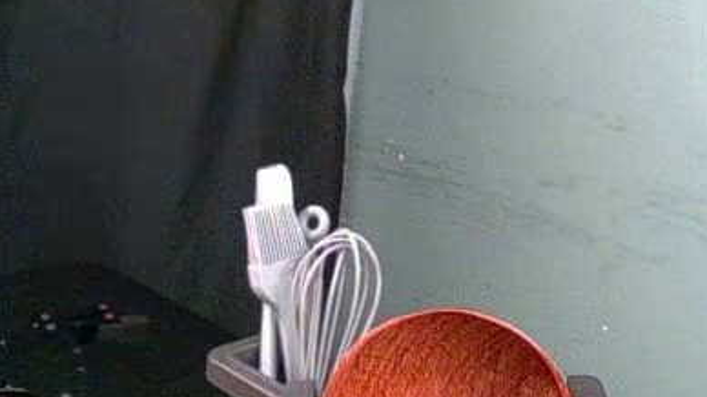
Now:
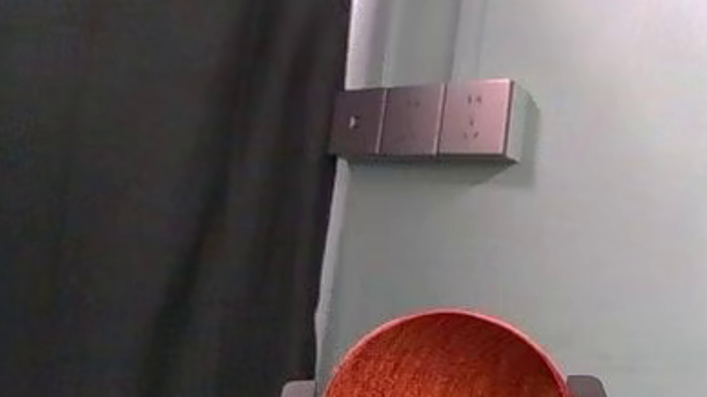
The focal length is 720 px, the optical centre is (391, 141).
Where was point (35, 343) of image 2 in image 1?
[107, 111]
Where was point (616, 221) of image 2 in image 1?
[621, 4]
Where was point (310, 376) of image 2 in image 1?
[341, 135]
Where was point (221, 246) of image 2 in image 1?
[258, 24]
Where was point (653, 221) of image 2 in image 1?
[653, 4]
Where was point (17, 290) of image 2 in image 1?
[86, 66]
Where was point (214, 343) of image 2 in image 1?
[257, 109]
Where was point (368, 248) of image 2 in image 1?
[391, 24]
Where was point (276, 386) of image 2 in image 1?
[312, 145]
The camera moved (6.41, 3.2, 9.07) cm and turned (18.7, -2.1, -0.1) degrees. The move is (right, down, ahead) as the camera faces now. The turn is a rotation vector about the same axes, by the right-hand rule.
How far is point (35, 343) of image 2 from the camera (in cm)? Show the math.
In image 1: (107, 111)
Lens distortion: small
Without the rotation = (107, 111) rotated by (-18.7, 2.1, 0.1) degrees = (126, 350)
Parallax in x = 126 − 35 = 91 px
Pixels from centre = 126 − 391 = -265 px
Depth = (focal length × move right − pixels from centre × move ahead) / parallax = (720 × 6.41 − (-265) × 9.07) / 91 = (4615.2 − (-2403.55)) / 91 = 7018.75 / 91 = 77.1 cm
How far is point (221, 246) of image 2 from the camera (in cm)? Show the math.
In image 1: (258, 24)
Lens distortion: small
Without the rotation = (258, 24) rotated by (-18.7, 2.1, 0.1) degrees = (285, 261)
Parallax in x = 285 − 221 = 64 px
Pixels from centre = 285 − 391 = -106 px
Depth = (focal length × move right − pixels from centre × move ahead) / parallax = (720 × 6.41 − (-106) × 9.07) / 64 = (4615.2 − (-961.42)) / 64 = 5576.62 / 64 = 87.1 cm
